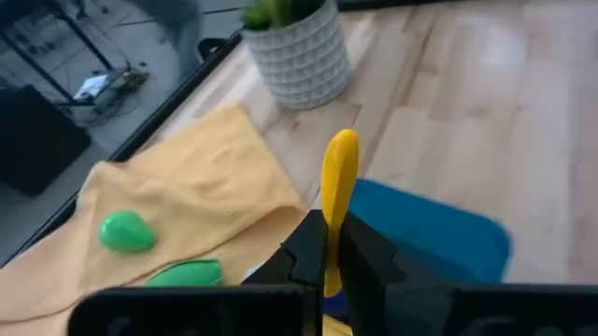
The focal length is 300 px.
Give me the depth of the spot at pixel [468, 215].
204 millimetres

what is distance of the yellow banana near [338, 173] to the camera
89 millimetres

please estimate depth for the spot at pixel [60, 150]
2428 millimetres

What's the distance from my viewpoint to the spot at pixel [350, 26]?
570 millimetres

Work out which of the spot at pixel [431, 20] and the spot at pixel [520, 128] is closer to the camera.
The spot at pixel [520, 128]

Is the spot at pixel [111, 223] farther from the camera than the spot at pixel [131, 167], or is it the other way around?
The spot at pixel [131, 167]

